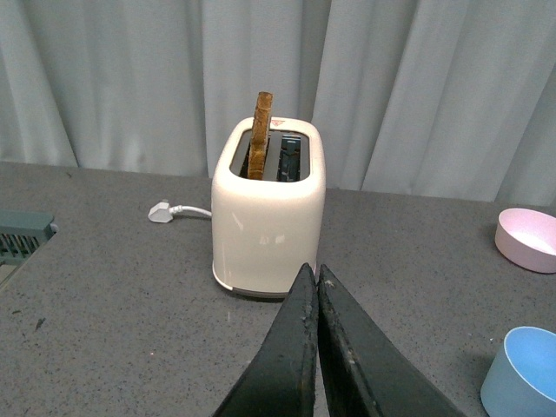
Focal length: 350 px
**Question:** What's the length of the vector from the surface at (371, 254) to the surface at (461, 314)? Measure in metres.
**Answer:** About 0.142 metres

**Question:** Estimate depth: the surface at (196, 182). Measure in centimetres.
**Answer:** About 67.5 centimetres

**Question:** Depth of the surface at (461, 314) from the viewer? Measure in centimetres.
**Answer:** About 44.0 centimetres

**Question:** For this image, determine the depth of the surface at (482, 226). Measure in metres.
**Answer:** About 0.609 metres

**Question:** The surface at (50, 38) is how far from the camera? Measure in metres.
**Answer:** About 0.576 metres

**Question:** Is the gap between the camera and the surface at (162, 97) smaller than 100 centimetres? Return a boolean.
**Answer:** True

